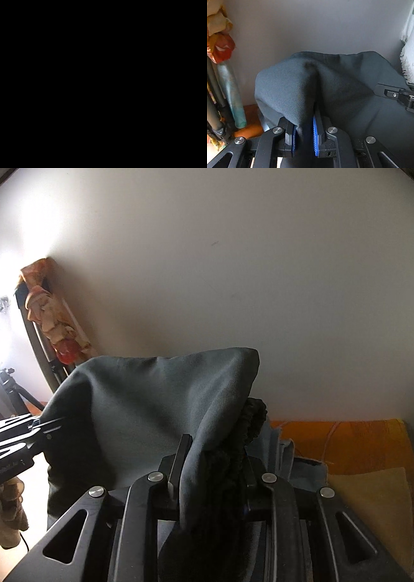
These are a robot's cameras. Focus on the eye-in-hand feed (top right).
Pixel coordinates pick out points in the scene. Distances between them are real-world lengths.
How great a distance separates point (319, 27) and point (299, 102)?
14.8cm

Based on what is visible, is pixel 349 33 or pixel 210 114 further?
pixel 349 33

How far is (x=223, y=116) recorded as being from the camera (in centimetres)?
13.6

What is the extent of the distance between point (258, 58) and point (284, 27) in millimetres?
63

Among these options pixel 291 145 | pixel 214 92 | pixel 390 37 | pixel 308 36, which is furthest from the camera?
pixel 390 37

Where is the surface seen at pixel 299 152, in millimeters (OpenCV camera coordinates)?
(-8, 55, 89)

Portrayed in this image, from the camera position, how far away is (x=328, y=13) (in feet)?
0.595

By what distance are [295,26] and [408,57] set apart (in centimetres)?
36.6

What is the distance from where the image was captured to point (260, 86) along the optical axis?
0.112 meters

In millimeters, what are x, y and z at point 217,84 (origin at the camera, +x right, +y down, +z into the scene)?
(-119, 3, 126)

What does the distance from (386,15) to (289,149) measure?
0.339 meters

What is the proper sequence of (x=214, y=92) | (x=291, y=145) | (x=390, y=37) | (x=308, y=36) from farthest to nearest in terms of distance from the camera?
1. (x=390, y=37)
2. (x=308, y=36)
3. (x=214, y=92)
4. (x=291, y=145)

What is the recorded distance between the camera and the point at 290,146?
70 millimetres

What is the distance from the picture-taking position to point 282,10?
0.147 meters

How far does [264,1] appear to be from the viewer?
128 mm

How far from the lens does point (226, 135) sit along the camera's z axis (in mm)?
131

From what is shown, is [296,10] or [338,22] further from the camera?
[338,22]

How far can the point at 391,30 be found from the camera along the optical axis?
0.920ft

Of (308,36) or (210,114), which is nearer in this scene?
(210,114)

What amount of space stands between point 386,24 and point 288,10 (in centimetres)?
26.0

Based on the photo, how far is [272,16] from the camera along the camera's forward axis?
147 mm

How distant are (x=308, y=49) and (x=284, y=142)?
173 millimetres

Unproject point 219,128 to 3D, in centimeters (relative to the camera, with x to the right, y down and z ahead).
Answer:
(-11.8, 6.3, 12.3)
